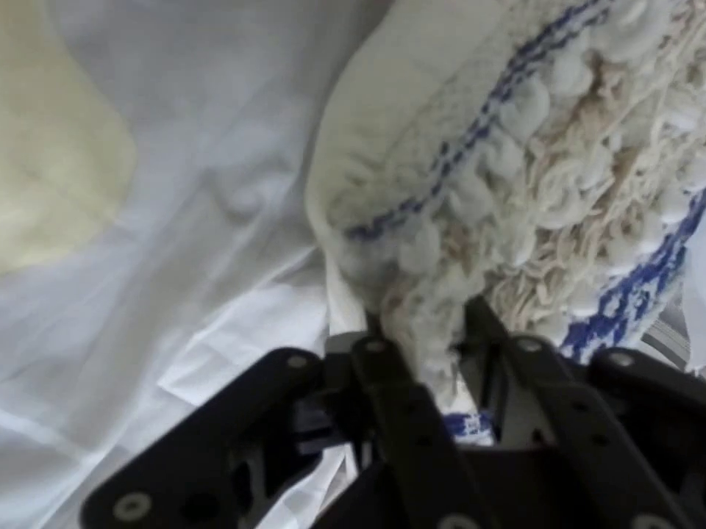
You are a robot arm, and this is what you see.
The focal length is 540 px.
Would you say the pillow near <564, 169> or pixel <594, 494> is farther from the camera?
Options: the pillow near <564, 169> | pixel <594, 494>

the pillow near <564, 169>

Need the farther of pixel <16, 27> and pixel <157, 131> from the camera.
Options: pixel <157, 131> | pixel <16, 27>

pixel <157, 131>

Estimate how far from the lens pixel <317, 310> is.
Options: 106 cm | 26 cm | 53 cm

26 cm

